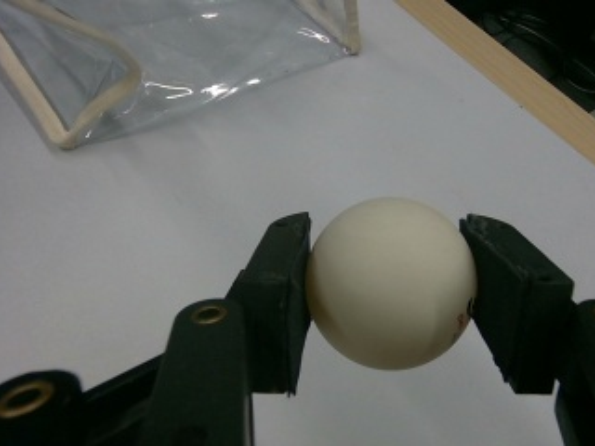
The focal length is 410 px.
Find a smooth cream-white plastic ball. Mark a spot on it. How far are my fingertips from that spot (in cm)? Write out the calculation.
Where the fingertips would meet: at (386, 246), depth ≈ 11.2 cm
Smooth cream-white plastic ball: at (391, 266), depth ≈ 8.1 cm
Forward = object depth - fingertip depth = 8.1 - 11.2 = -3.1 cm
Right of the fingertips ≈ -0.1 cm
Down from the fingertips ≈ 0.2 cm
Total distance = √(forward² + right² + down²) = √((-3.1)² + (-0.1)² + 0.2²) = 3.1 cm
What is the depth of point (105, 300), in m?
0.211
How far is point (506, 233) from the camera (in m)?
0.090
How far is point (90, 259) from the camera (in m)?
0.221
